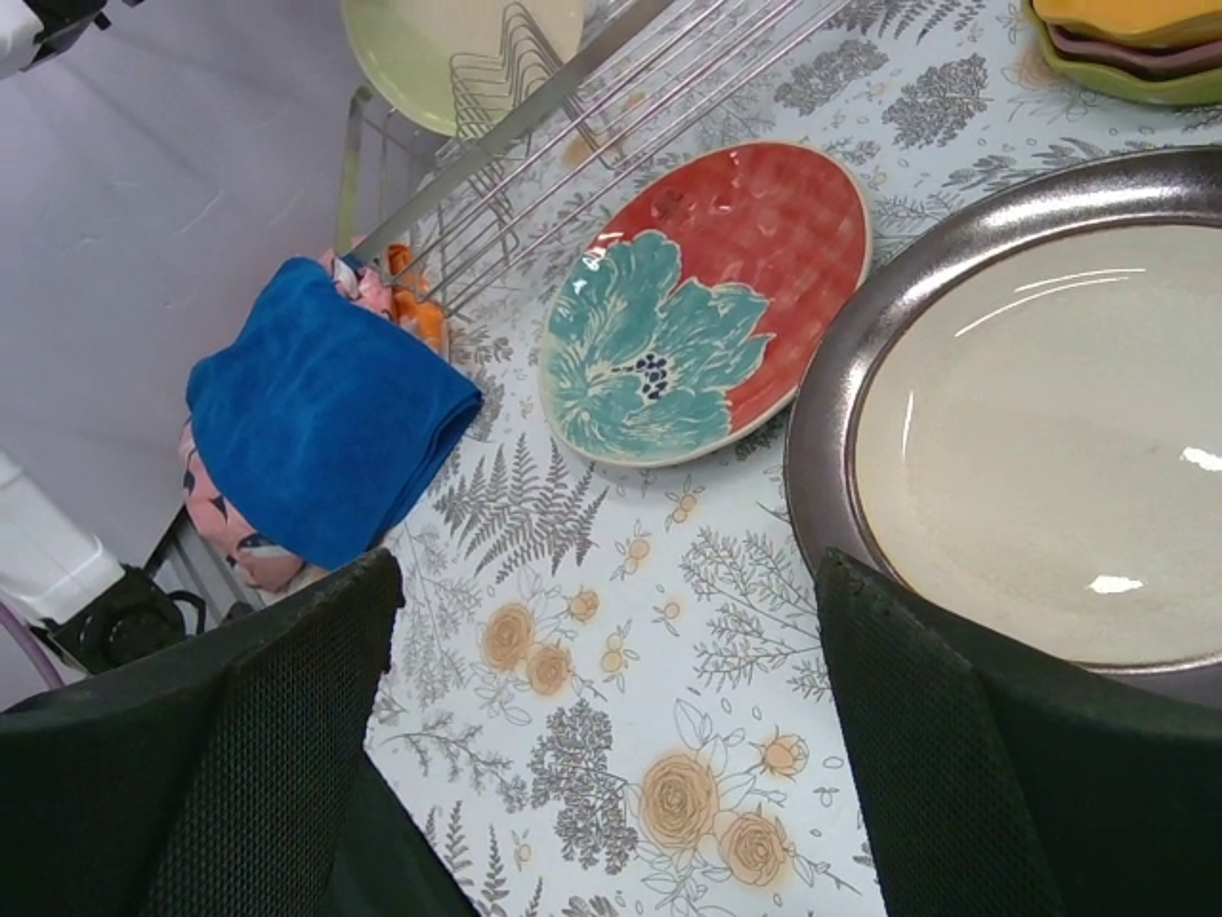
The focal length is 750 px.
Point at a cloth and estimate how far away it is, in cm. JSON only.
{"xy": [329, 415], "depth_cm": 54.6}
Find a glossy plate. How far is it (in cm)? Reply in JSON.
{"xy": [684, 325], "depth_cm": 44.3}
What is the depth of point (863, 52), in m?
0.46
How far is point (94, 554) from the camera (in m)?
0.48
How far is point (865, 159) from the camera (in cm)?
42.7
